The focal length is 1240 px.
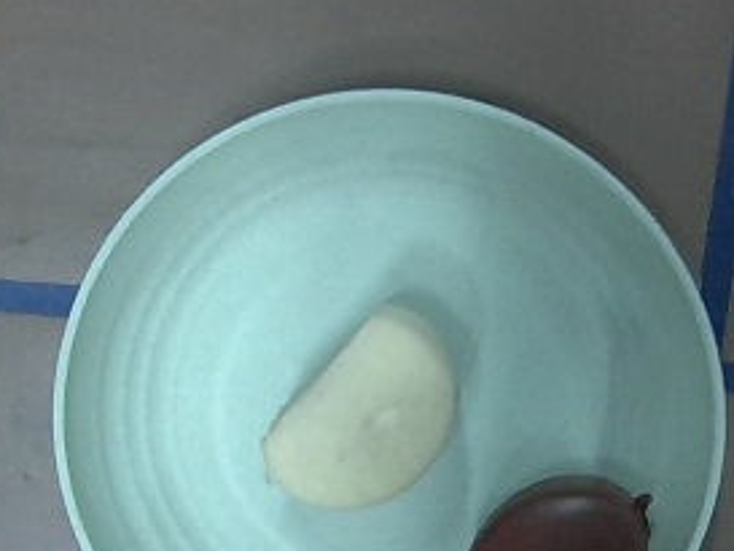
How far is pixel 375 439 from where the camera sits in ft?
1.169

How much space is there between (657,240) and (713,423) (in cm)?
5.8

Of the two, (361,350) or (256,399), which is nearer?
(361,350)

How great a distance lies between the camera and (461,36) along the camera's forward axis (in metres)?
0.388

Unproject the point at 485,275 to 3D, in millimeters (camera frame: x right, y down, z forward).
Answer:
(37, 0, 390)

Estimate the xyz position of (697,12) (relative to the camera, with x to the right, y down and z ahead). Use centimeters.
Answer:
(10.1, -8.0, 38.3)

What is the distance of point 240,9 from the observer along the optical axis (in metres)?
0.390

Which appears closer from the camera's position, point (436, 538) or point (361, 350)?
point (361, 350)

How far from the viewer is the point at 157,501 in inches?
15.63

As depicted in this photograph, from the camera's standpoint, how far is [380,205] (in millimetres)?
389

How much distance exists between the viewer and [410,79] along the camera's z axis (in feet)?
1.278

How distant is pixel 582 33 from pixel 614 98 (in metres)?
0.022

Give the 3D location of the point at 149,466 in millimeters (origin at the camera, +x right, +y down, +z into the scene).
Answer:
(-70, 61, 397)

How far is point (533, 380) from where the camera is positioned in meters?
0.392

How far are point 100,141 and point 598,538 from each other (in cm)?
19.6

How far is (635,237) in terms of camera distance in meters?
0.368

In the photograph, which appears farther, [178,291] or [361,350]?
[178,291]

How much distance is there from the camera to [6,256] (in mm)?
400

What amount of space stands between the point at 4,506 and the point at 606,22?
9.72 inches

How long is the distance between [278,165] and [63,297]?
83 mm

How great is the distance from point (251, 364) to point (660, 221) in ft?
0.448
